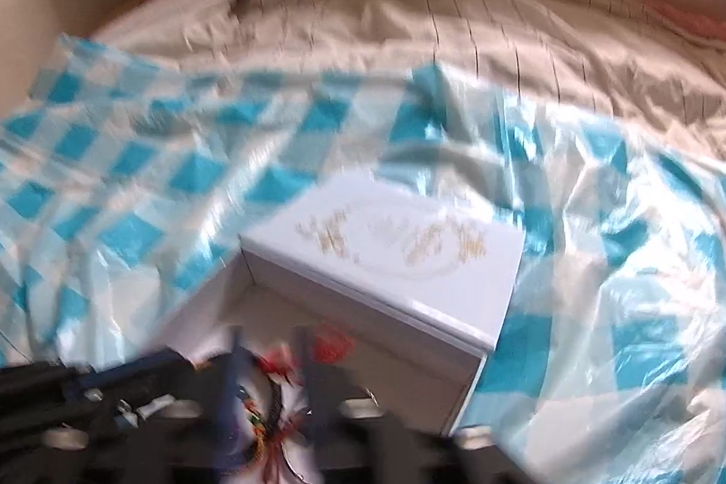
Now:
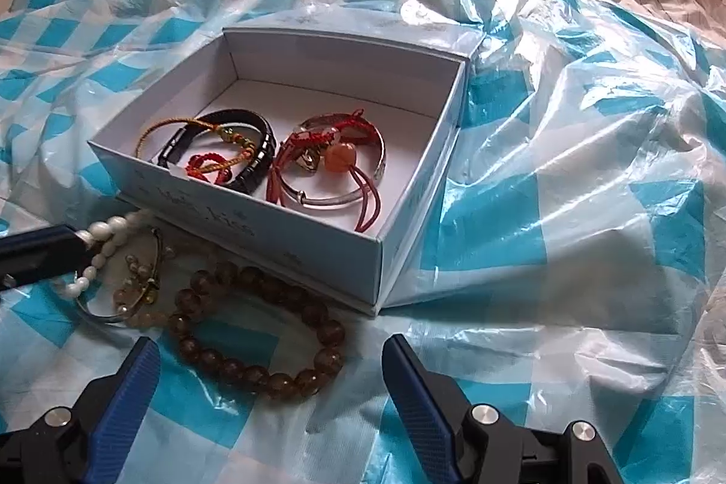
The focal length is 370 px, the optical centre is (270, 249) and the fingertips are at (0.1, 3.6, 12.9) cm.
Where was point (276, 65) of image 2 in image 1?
[294, 292]
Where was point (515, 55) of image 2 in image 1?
[549, 289]
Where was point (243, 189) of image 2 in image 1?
[247, 466]
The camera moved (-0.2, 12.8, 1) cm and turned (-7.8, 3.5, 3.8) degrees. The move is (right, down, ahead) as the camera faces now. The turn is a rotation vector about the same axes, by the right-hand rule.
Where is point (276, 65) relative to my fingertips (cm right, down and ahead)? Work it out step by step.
Match in image 1: (294, 292)
Lens distortion: too large to triangulate
Estimated depth ~ 24.6 cm
Right of the camera ~ 0.4 cm
Down from the camera ~ -13.5 cm
From the fingertips = (right, down, depth) - fingertips = (0.4, -13.5, 24.6) - (0.1, 3.6, 12.9) = (0.3, -17.1, 11.7) cm
Would closing now pinch that exact spot? no
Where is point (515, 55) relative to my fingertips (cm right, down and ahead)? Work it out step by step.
Match in image 1: (549, 289)
Lens distortion: too large to triangulate
Estimated depth ~ 19.7 cm
Right of the camera ~ 17.8 cm
Down from the camera ~ -14.1 cm
From the fingertips = (right, down, depth) - fingertips = (17.8, -14.1, 19.7) - (0.1, 3.6, 12.9) = (17.7, -17.7, 6.8) cm
Would closing now pinch that exact spot? no
